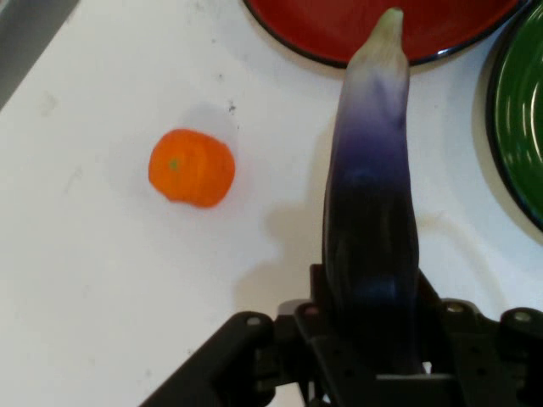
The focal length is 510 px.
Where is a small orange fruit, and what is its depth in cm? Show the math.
Location: (193, 167)
Edges: (150, 158), (233, 177)
Size in pixels = √((233 − 150)² + (177 − 158)²) = 85 px
Actual size ≈ 6.7 cm
Depth = focal length × actual size / size in pixels = 510 × 6.7 / 85 = 40.2 cm
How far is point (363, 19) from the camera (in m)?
0.399
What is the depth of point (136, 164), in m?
0.447
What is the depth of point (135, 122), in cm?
45.2
